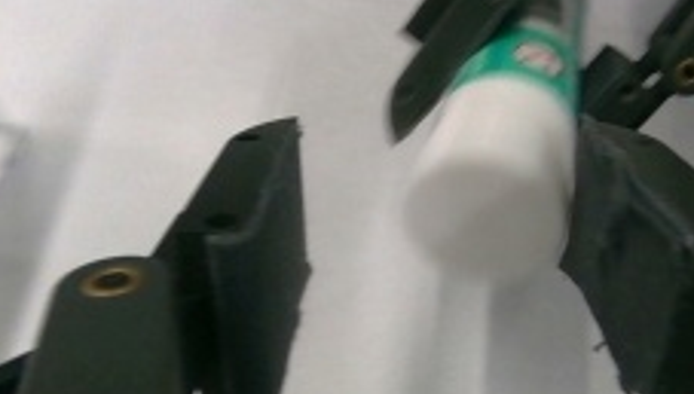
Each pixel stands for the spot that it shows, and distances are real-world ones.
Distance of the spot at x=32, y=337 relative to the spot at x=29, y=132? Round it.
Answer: 7 cm
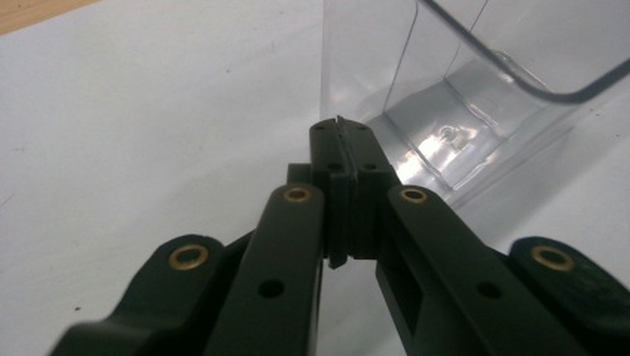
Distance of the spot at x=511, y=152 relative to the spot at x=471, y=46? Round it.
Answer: 8 cm
